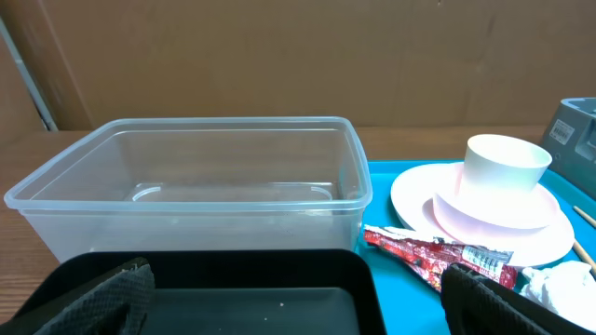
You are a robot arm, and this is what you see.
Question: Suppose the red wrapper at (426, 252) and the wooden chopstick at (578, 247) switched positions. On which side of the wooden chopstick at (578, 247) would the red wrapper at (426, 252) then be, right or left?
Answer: right

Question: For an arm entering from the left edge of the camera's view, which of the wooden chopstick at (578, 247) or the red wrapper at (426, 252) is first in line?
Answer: the red wrapper

